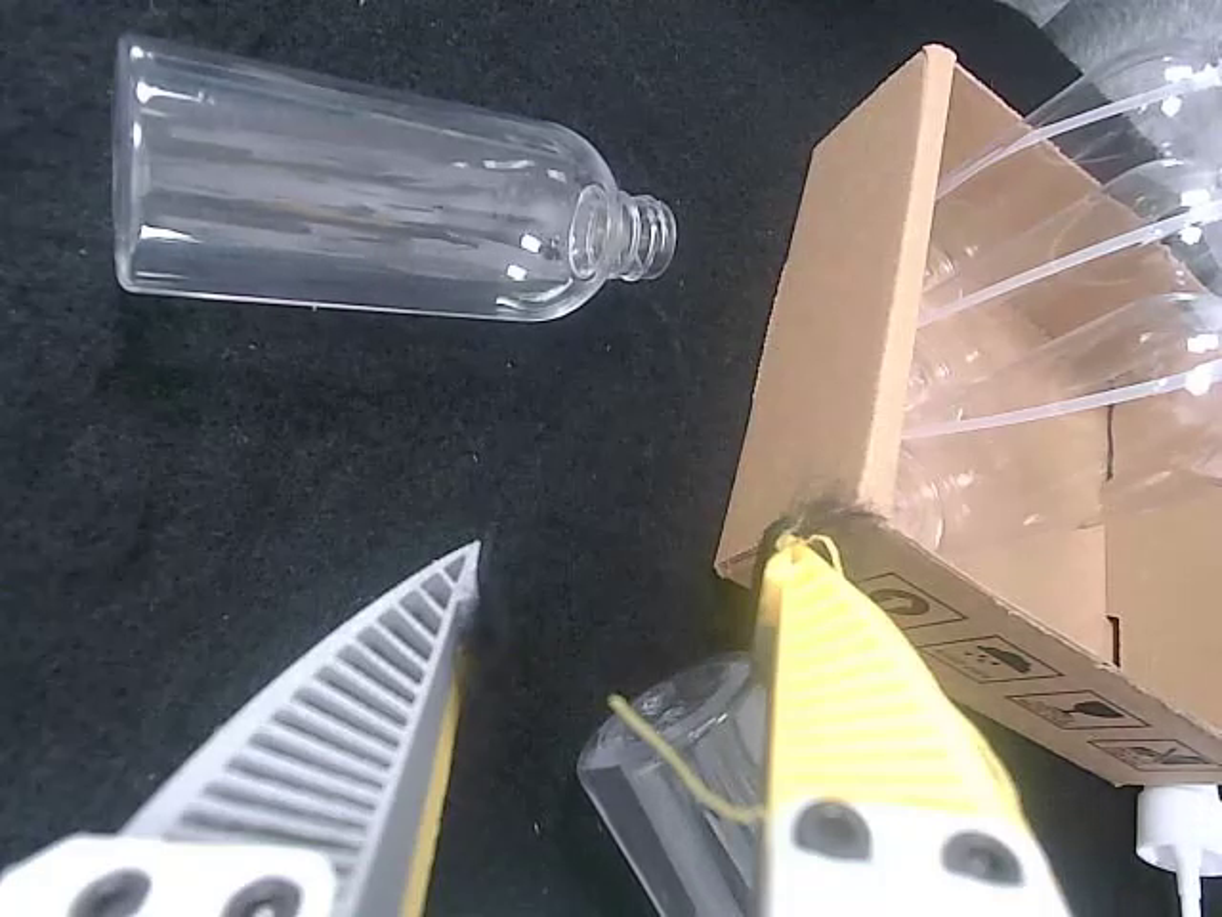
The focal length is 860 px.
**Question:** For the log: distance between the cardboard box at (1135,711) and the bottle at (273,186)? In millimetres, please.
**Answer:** It's about 210 millimetres.

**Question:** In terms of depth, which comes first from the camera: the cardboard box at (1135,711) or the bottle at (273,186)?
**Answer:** The bottle is in front.

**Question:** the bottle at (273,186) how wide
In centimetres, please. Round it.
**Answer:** It measures about 4 centimetres.

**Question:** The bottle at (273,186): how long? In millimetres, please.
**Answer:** It comes to about 109 millimetres.

